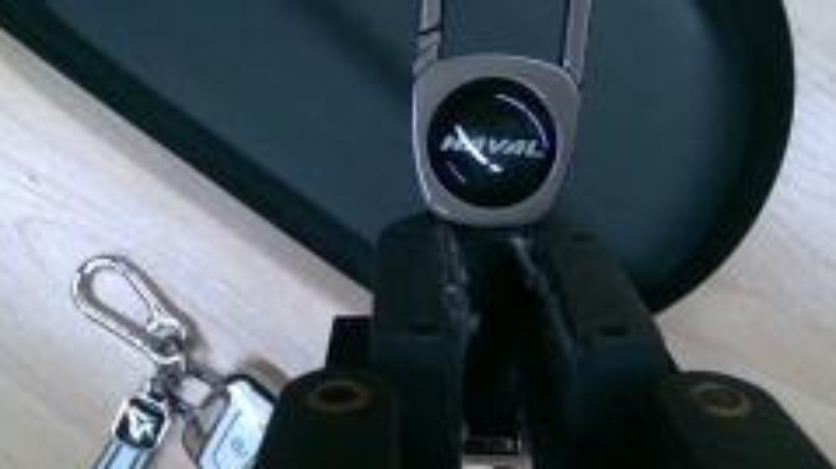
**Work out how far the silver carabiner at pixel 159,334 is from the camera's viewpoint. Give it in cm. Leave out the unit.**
26.0

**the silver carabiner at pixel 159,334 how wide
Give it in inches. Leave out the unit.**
0.8

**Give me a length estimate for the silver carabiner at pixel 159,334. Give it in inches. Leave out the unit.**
1.8

